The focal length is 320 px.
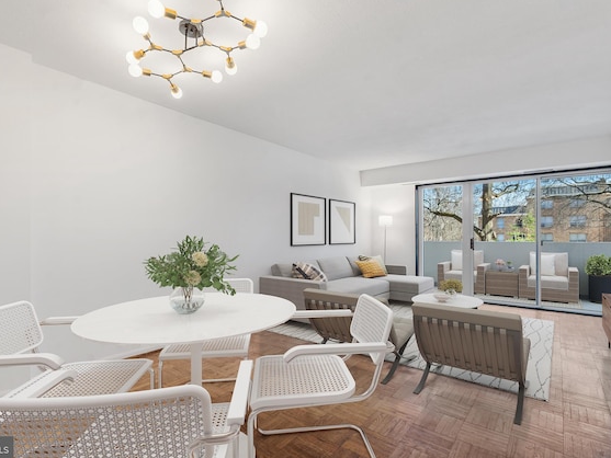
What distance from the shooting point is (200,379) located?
5.16ft

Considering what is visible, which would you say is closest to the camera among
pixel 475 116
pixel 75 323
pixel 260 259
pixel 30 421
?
pixel 30 421

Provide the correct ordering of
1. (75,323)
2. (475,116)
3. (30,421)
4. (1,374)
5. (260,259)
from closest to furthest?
(30,421) < (75,323) < (1,374) < (475,116) < (260,259)

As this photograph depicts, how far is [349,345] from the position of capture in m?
1.37

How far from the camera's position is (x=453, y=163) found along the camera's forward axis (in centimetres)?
544

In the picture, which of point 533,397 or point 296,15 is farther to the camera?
point 533,397

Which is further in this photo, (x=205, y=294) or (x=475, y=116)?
(x=475, y=116)

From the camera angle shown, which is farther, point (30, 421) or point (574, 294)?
point (574, 294)

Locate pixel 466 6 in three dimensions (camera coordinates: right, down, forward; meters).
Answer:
(0.91, -1.27, 1.85)

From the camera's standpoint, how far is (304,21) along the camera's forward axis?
194 centimetres

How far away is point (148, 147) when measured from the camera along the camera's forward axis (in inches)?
122

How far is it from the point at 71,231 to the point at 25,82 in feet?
3.77

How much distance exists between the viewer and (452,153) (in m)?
5.20

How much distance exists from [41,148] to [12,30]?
0.81 m

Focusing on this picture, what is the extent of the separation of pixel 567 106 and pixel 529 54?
4.65 ft

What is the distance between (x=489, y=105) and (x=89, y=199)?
154 inches

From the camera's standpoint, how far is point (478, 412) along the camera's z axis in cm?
211

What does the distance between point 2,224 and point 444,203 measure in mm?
6160

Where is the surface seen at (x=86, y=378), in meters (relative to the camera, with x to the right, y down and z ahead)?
(-1.04, 0.71, 1.46)

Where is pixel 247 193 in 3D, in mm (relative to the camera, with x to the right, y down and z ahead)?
(-778, -472, 4164)

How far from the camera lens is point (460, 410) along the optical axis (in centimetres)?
214

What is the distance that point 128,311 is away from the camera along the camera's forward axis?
161 centimetres

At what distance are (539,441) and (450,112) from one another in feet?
9.61
